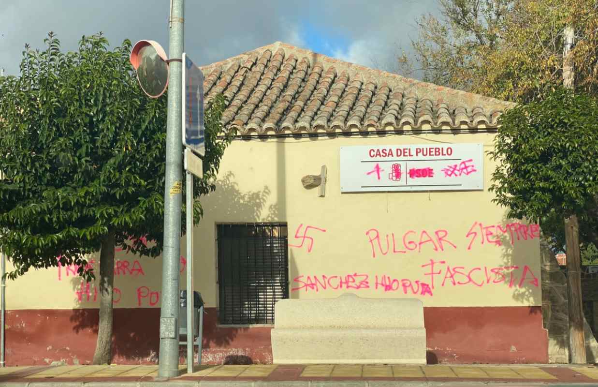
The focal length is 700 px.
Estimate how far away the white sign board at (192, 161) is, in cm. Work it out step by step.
Opposite edges: (185, 148), (202, 178)
Physical size: about 43.2 cm
Apparent size = sqrt((202 - 185)^2 + (178 - 148)^2) = 34 px
Distance = focal length * physical size / apparent size = 700 * 43.2 / 34 = 889.4 cm
